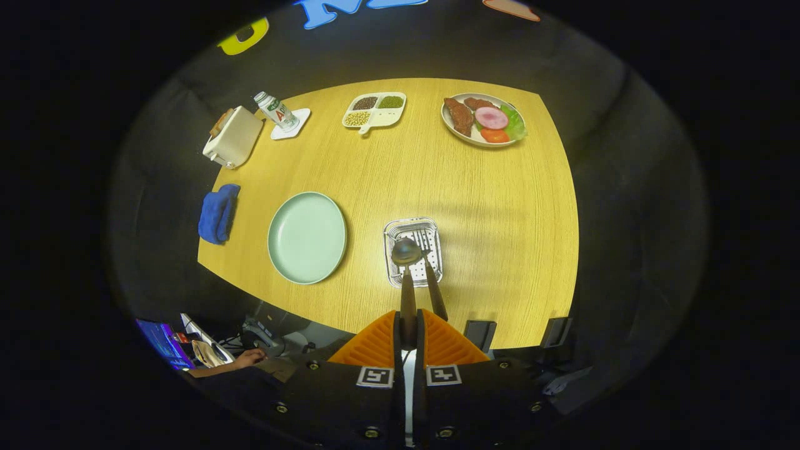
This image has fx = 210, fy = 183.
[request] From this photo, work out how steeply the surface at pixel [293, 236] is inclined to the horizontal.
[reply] 4 degrees
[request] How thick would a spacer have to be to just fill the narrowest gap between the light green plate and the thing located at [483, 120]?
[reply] 0.296 metres
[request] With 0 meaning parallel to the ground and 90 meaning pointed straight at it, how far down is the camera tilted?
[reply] 73 degrees
